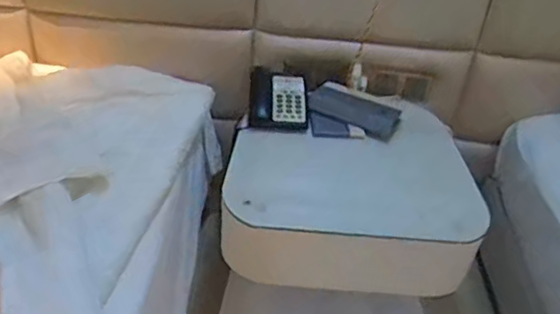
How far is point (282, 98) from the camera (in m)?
1.403
